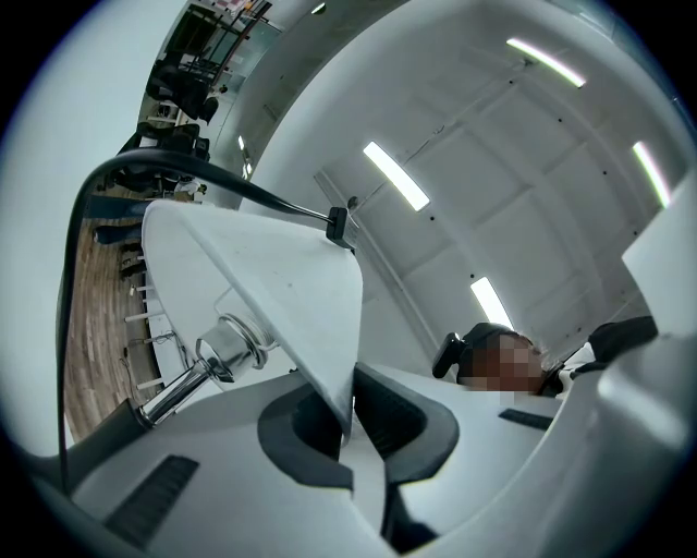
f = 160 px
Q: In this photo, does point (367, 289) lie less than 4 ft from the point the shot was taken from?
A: no
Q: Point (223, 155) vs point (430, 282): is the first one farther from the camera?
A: yes
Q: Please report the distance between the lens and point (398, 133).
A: 7.7 ft
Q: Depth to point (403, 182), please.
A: 5.5 ft
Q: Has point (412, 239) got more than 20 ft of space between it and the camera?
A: no
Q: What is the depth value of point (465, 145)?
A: 6.1 ft
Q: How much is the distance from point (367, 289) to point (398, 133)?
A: 9.7 ft
